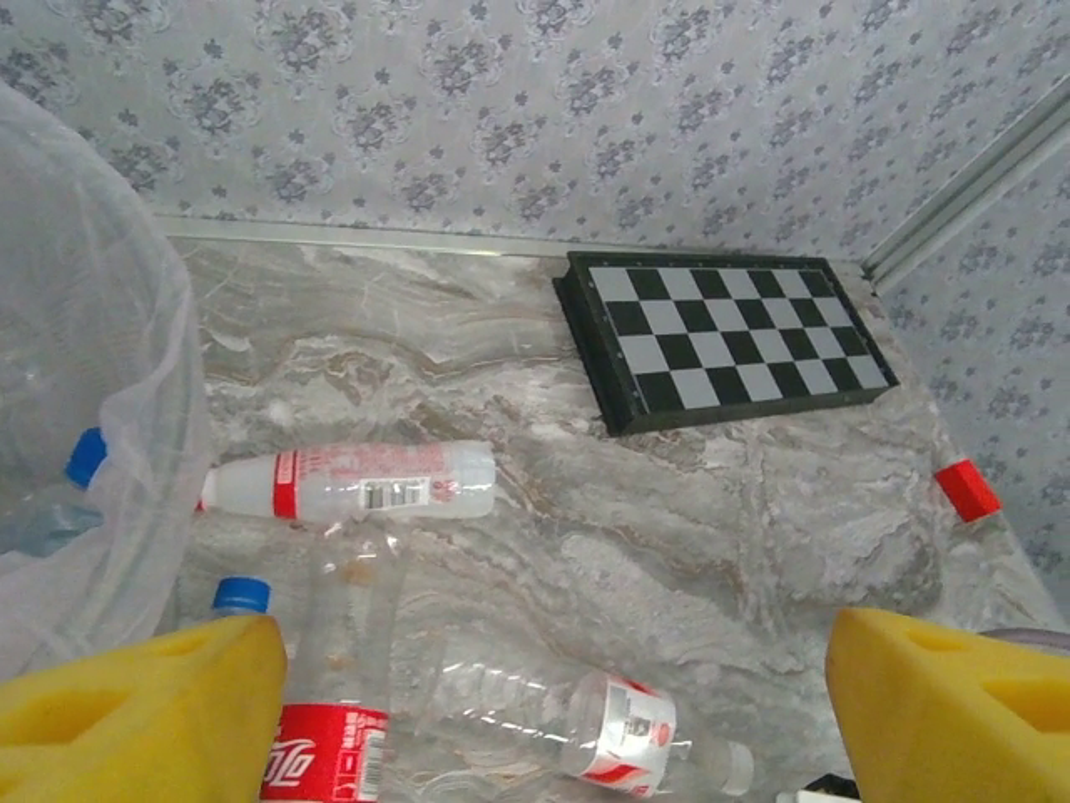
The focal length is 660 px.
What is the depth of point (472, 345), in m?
0.583
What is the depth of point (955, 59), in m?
0.631
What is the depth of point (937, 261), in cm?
86.6
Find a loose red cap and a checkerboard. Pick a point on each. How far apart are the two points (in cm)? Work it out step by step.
Loose red cap: pixel (967, 491), depth ≈ 69.3 cm
Checkerboard: pixel (728, 335), depth ≈ 65.2 cm
Offset across the image ≈ 31.3 cm
Depth offset = 69.3 - 65.2 = 4.1 cm
Straight-line distance = √(offset across the image² + depth offset²) = √(31.3² + 4.1²) = 31.6 cm
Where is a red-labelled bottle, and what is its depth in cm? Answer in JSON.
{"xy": [336, 670], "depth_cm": 41.3}
